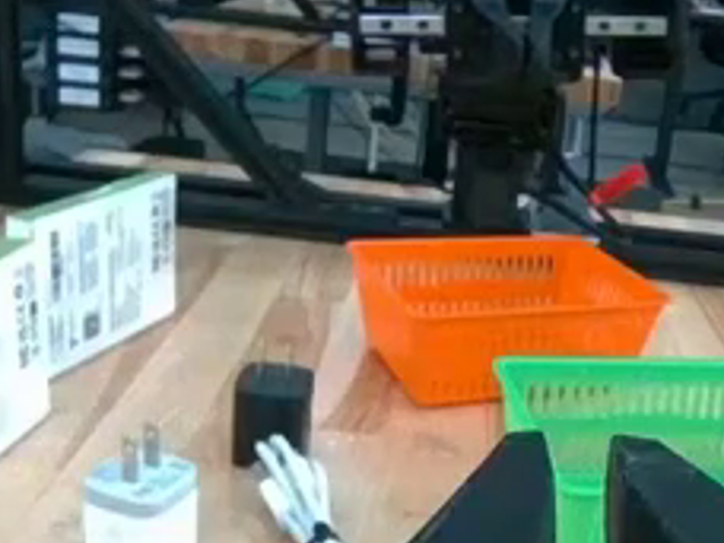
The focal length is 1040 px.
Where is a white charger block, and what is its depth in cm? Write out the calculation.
Position in the image: (141, 503)
Edge pixels: (84, 525), (195, 525)
Apparent size = 195 - 84 = 111 px
Actual size: about 3.9 cm
Depth = focal length * actual size / apparent size = 1040 * 3.9 / 111 = 36.5 cm
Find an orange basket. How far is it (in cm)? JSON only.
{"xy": [430, 328], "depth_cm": 51.7}
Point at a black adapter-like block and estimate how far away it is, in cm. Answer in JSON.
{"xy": [274, 385], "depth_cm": 45.5}
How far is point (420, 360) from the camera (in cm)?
52.6
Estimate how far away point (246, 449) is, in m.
0.457
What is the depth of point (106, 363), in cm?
54.2
